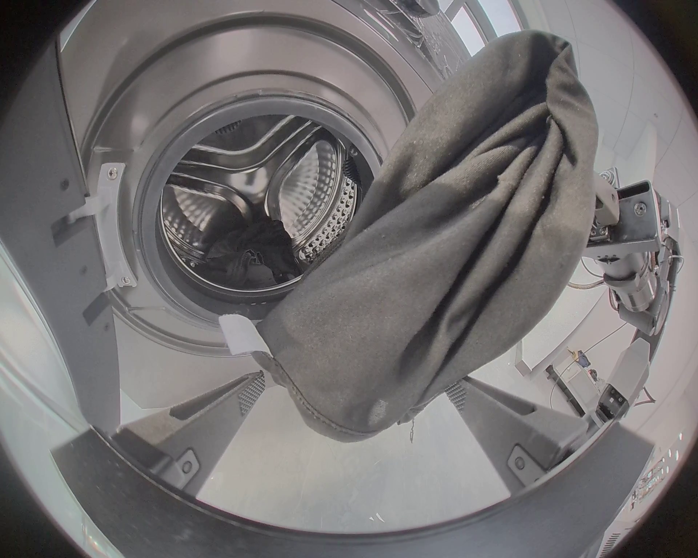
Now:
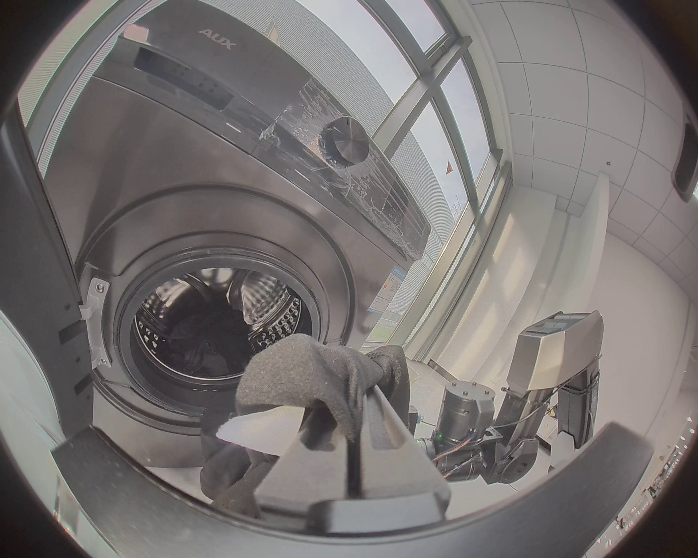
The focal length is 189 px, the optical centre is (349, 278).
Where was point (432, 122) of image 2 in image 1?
[467, 25]
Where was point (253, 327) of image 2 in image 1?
[296, 240]
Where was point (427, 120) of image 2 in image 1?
[462, 24]
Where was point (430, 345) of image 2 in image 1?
hidden
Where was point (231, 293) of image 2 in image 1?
[269, 204]
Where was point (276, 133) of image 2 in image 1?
out of view
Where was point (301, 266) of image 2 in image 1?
[369, 124]
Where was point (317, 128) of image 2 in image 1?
out of view
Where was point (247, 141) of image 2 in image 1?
out of view
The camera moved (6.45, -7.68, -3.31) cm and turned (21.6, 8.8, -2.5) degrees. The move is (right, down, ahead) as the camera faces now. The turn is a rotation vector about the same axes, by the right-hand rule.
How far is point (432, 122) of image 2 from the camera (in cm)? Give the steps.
In image 1: (467, 25)
Lens distortion: too large to triangulate
Estimated depth ≈ 105.9 cm
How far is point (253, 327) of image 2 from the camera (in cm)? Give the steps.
In image 1: (296, 240)
Lens distortion: too large to triangulate
Estimated depth ≈ 54.6 cm
